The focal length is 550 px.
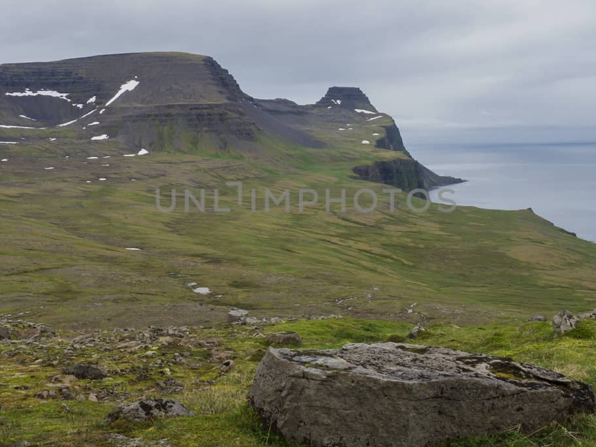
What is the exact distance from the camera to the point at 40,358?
27566mm

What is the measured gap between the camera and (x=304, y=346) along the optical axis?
114 ft

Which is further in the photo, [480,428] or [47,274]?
[47,274]

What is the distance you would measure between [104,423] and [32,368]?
11.6 meters

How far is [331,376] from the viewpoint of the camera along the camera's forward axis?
14.1 metres

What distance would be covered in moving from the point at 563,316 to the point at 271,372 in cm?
2141

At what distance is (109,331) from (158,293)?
107 ft

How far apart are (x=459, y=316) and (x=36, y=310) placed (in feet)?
166

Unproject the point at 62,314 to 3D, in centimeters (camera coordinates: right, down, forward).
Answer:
(-2223, 855, 5259)

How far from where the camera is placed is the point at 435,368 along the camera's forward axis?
1521cm

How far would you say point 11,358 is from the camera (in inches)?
1078

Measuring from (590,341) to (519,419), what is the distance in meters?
14.2

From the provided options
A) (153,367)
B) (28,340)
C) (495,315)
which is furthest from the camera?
(495,315)

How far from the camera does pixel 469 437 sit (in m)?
14.1

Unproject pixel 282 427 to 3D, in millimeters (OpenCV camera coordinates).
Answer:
(-389, 5169, 14184)

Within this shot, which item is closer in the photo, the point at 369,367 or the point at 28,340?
the point at 369,367

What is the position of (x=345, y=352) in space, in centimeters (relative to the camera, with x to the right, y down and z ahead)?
(140, 379, 1641)

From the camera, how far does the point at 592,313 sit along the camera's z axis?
36782mm

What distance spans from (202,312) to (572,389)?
4641 centimetres

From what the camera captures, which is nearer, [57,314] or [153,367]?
[153,367]

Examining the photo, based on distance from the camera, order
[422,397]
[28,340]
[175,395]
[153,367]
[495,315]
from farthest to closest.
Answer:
[495,315], [28,340], [153,367], [175,395], [422,397]

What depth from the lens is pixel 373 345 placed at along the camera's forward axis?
57.8ft

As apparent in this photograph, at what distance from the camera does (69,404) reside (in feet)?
60.6
